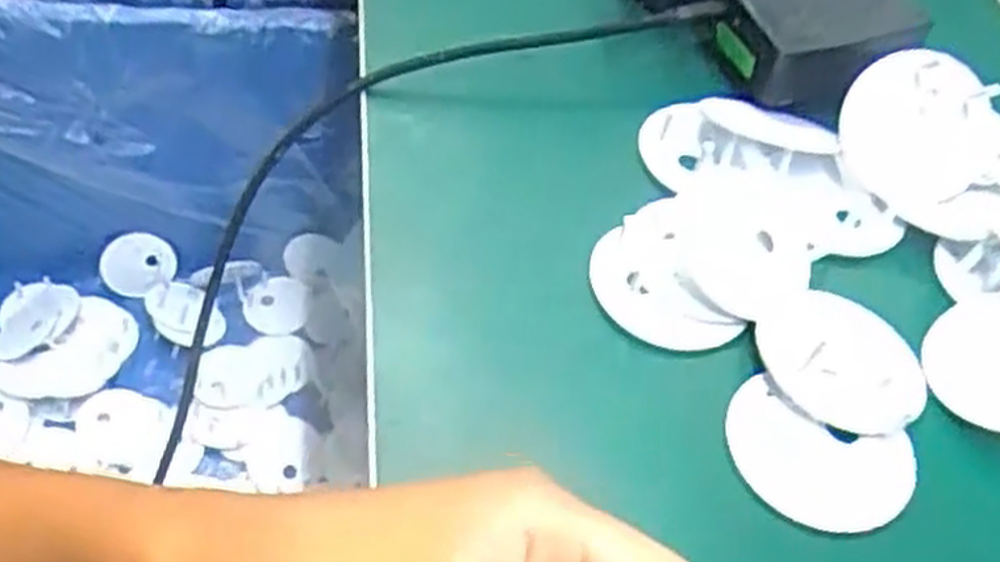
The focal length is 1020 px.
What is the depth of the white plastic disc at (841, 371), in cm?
37.3
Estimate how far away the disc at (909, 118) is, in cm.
41.9
